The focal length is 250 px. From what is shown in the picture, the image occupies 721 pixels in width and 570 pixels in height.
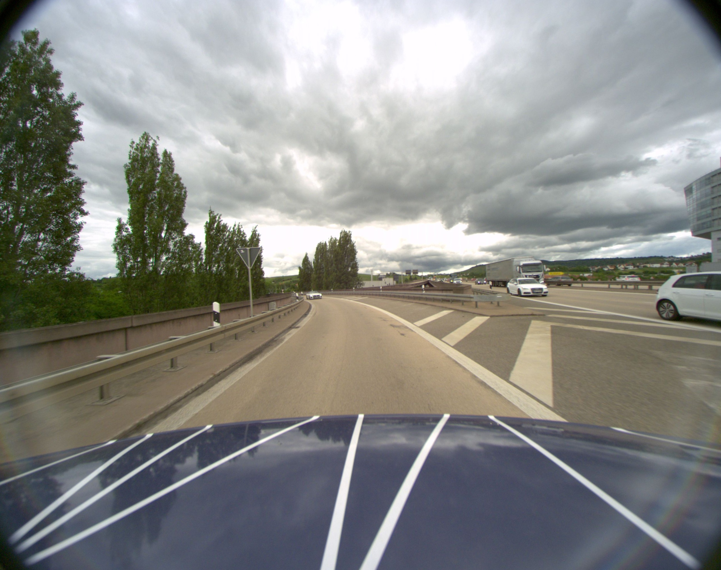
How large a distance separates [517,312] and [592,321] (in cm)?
296

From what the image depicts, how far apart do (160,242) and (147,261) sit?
176 cm

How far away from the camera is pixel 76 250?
12.1 metres

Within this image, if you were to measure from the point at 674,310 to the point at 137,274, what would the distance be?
3001 centimetres

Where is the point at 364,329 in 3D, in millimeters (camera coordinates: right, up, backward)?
(86, -1599, -9675)

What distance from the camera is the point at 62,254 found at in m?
12.1

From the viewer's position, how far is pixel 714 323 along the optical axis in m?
6.33

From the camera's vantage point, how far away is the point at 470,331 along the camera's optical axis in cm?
869

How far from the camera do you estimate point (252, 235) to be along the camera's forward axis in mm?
55410

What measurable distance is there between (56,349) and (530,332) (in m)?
10.7

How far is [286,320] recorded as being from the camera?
1317 centimetres

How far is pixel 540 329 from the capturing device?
8234 millimetres

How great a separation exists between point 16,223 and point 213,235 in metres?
21.7

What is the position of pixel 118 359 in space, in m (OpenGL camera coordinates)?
(-4.56, -1.34, -4.74)

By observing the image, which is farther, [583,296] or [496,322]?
[583,296]

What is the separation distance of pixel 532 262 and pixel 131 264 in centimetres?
4095

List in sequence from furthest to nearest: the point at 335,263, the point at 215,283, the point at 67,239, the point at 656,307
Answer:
the point at 335,263 → the point at 215,283 → the point at 67,239 → the point at 656,307

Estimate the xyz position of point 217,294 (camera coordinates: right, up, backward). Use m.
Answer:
(-20.25, -0.98, -35.61)

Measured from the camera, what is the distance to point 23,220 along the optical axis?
1057 centimetres

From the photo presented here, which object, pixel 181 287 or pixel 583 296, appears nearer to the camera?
pixel 583 296

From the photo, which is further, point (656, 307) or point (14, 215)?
point (14, 215)

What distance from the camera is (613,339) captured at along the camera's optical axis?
6.60 m

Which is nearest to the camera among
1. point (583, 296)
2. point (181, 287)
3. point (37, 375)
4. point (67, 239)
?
point (37, 375)
